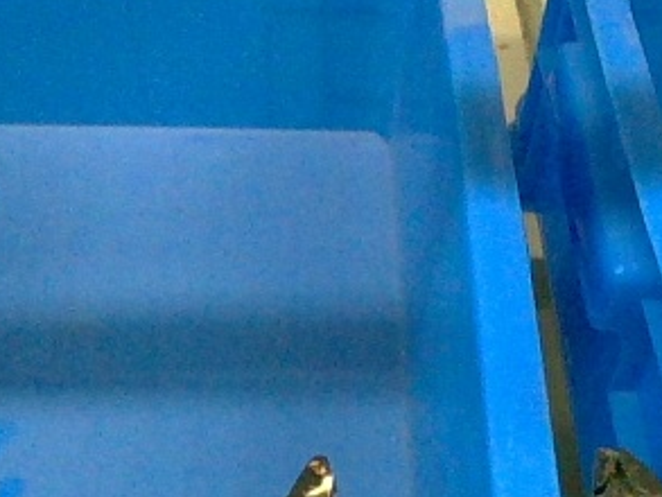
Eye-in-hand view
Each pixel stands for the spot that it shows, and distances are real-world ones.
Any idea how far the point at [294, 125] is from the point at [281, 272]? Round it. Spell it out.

Nine centimetres.

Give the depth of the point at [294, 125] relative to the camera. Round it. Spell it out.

Forty-nine centimetres.

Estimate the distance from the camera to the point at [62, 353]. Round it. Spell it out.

Forty-one centimetres.

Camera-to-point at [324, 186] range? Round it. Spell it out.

Forty-seven centimetres.

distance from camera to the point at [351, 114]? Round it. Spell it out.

Forty-eight centimetres.

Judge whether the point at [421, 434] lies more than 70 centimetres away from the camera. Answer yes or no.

No.

